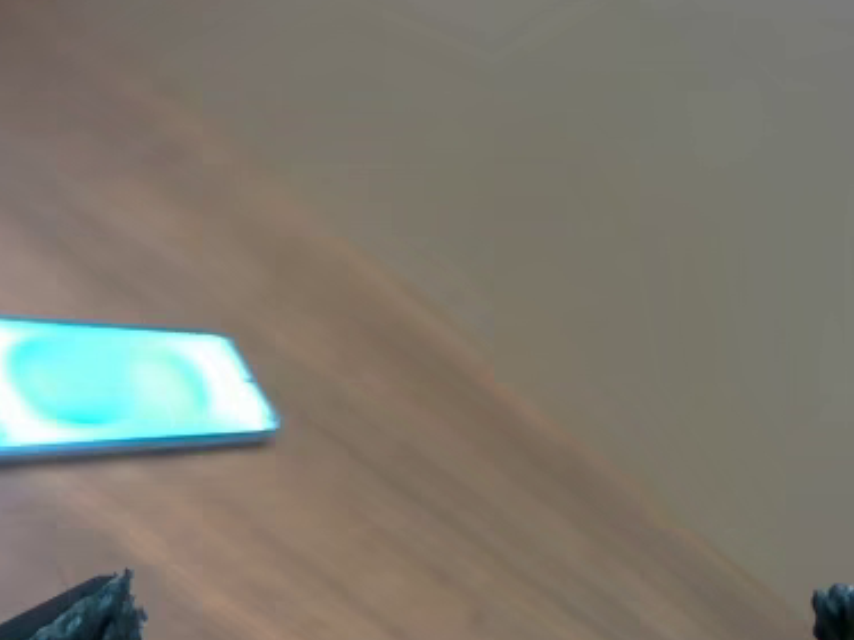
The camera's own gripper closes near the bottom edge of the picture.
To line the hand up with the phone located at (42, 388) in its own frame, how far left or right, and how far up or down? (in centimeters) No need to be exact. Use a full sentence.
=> To center the phone located at (42, 388) on the tool axis, the gripper moves 18 centimeters left and 7 centimeters down.
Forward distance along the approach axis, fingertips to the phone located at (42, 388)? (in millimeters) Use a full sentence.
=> Along where the gripper points, the separation between its tips and the phone located at (42, 388) is 186 millimeters.
